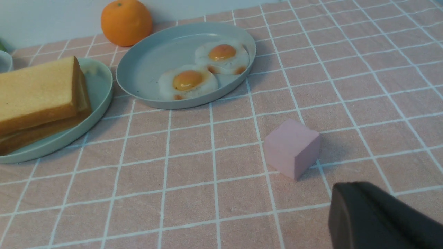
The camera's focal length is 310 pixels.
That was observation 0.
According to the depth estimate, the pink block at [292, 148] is 25.8 cm from the camera.
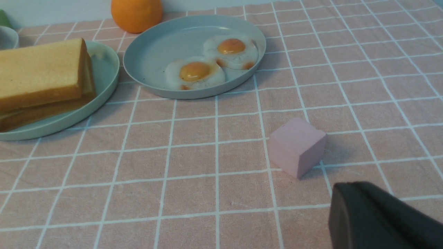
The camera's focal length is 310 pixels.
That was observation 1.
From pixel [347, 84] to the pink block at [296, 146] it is 15.1 cm.
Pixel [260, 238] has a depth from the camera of 24.3 cm.
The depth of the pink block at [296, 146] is 25.7 cm.
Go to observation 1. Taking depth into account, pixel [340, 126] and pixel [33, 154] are 31.8 cm apart.
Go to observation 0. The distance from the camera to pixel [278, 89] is 37.4 cm.
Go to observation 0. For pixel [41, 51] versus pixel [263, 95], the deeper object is pixel [41, 51].
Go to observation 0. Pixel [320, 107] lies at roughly 34.1 cm from the camera.
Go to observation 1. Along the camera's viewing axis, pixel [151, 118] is 35.2 cm out.
